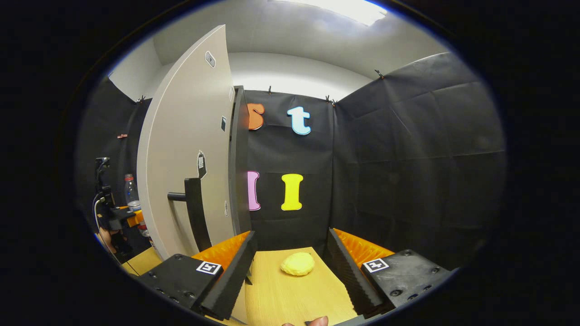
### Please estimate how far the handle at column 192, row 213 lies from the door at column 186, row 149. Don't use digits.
nine centimetres

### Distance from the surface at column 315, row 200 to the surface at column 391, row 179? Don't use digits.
fifty-four centimetres

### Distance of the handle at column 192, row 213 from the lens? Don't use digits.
ten centimetres

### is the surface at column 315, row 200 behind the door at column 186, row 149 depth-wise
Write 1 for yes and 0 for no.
1

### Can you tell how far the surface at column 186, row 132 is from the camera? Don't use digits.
fourteen centimetres

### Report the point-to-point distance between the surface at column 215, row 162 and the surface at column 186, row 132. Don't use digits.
thirteen centimetres

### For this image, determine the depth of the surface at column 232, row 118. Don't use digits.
thirty-seven centimetres

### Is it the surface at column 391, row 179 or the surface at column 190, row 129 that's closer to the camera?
the surface at column 190, row 129

